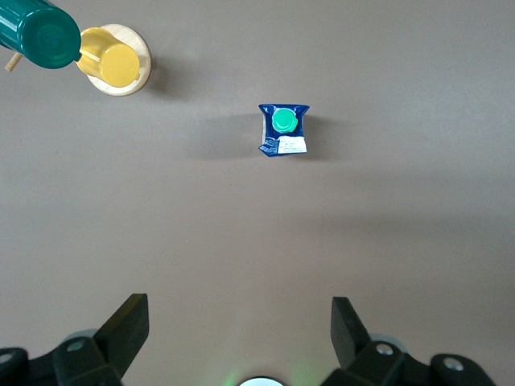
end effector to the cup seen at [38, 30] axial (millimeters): 197
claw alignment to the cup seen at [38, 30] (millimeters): left 234, up 229
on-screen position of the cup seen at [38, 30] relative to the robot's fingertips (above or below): above
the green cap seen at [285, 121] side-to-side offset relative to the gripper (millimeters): right 44
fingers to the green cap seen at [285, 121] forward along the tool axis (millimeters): 269
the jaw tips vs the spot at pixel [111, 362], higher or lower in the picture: higher
